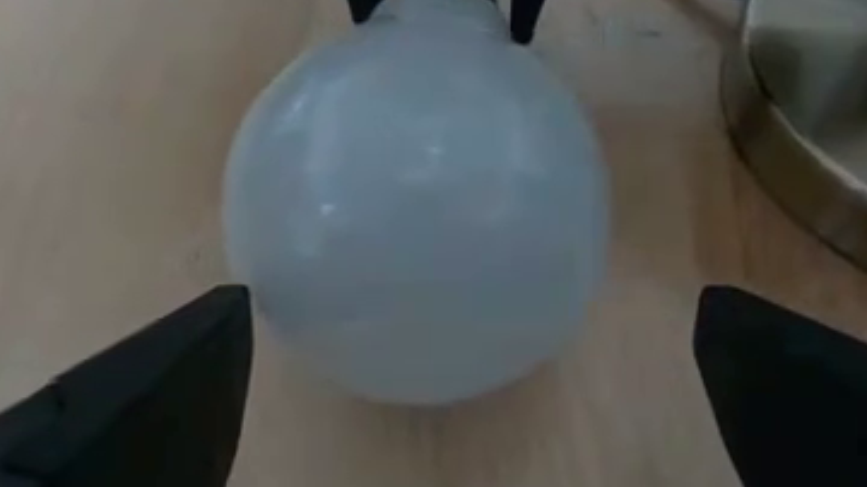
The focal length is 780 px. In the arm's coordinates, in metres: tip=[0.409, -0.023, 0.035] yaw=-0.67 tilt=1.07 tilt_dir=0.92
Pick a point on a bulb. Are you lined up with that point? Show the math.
Bulb: at (420, 191)
Spot straight below the gripper: (473, 319)
Error right in the image ≈ -0.007 m
Error up in the image ≈ 0.006 m
Image right, in the arm's axes = (cos(yaw), sin(yaw)) = (cos(-0.67), sin(-0.67)) = (0.784, -0.621)
Image up, in the arm's axes = (-sin(yaw), cos(yaw)) = (0.621, 0.784)
Move = error right × image right + error up × image up = -0.007 × (0.784, -0.621) + 0.006 × (0.621, 0.784) = (-0.002, 0.009) m
Target = tip + move = (0.409, -0.023) + (-0.002, 0.009) = (0.407, -0.014) m
Distance to move = √((-0.002)² + 0.009²) = 0.009 m
Lined up (within 0.02 m)? 0.009 < 0.02, so yes
